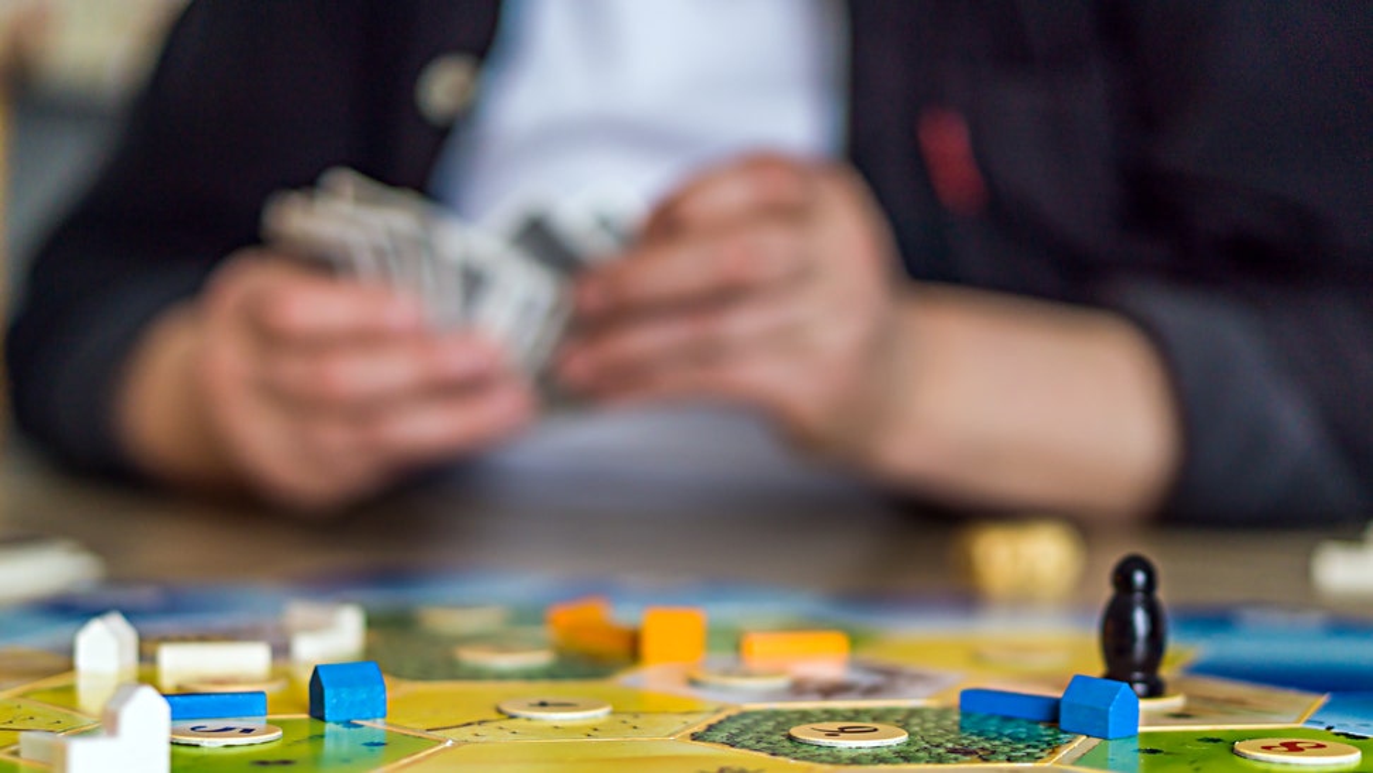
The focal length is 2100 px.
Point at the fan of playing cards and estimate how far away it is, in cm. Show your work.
Pixel: (449, 256)
Edge pixels: (263, 211), (616, 253)
Apparent span = √((616 - 263)² + (253 - 211)²) = 355 px
Real span ≈ 13.8 cm
Depth = focal length · real span / apparent span = 2100 · 13.8 / 355 = 81.6 cm
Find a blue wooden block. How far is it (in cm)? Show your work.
Pixel: (216, 705)
Edge pixels: (168, 704), (266, 704)
Apparent span = 266 - 168 = 98 px
Real span ≈ 1.9 cm
Depth = focal length · real span / apparent span = 2100 · 1.9 / 98 = 40.7 cm
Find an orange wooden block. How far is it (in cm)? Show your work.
Pixel: (793, 646)
Edge pixels: (739, 647), (848, 643)
Apparent span = √((848 - 739)² + (647 - 643)²) = 109 px
Real span ≈ 2.5 cm
Depth = focal length · real span / apparent span = 2100 · 2.5 / 109 = 48.2 cm
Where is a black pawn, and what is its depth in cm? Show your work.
Pixel: (1134, 628)
Edge pixels: (1132, 554), (1140, 697)
Apparent span = √((1140 - 1132)² + (697 - 554)²) = 143 px
Real span ≈ 3.1 cm
Depth = focal length · real span / apparent span = 2100 · 3.1 / 143 = 45.5 cm
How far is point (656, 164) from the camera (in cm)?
101.3
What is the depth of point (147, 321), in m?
0.98
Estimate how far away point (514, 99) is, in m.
1.02
